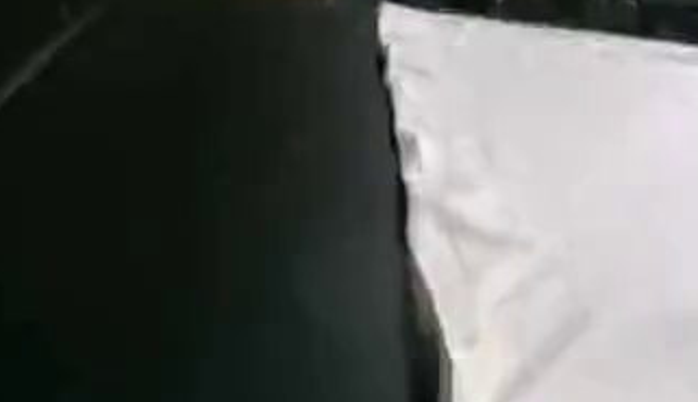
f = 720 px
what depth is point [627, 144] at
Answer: 43.0 centimeters.
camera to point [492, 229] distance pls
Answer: 32.9 centimeters.
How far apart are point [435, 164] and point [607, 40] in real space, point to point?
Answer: 30.0 centimeters.
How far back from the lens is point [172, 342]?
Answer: 26.7 centimeters.
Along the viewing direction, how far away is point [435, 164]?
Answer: 38.3 centimeters.
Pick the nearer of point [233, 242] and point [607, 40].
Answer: Point [233, 242].
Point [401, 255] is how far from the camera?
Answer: 32.2 centimeters.
